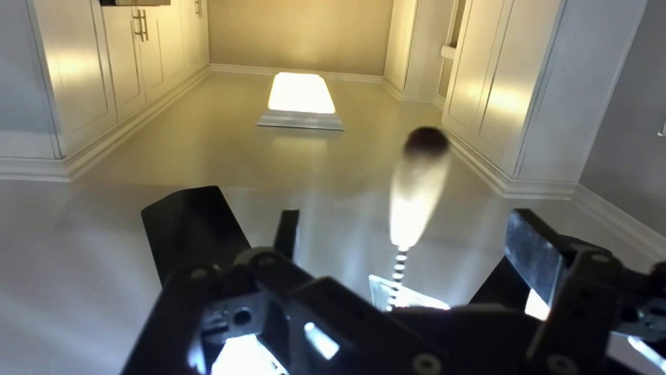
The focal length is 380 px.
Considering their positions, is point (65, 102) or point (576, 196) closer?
point (65, 102)

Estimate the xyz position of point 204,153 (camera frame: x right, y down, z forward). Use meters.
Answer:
(-0.627, -0.167, 1.837)

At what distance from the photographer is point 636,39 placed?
1.448 m

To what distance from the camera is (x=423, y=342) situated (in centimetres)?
7.5

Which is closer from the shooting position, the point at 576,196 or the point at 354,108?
the point at 576,196

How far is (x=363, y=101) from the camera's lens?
3.291m

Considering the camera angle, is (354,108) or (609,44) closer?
(609,44)

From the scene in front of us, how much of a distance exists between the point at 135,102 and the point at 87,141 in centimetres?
56.6

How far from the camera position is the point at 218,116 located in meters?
2.457

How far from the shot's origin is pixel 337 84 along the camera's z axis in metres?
3.910

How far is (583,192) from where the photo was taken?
5.390ft

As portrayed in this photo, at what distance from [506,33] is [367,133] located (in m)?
0.952

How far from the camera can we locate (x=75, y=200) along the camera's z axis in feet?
4.289

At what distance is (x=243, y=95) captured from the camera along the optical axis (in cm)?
305.6

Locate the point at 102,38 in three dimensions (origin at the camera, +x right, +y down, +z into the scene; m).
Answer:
(-1.026, -0.662, 1.687)

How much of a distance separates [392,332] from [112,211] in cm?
140.4

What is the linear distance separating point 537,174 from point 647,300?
1.732 metres

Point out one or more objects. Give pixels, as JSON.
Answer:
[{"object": "thin beaded pull chain", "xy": [399, 271]}]
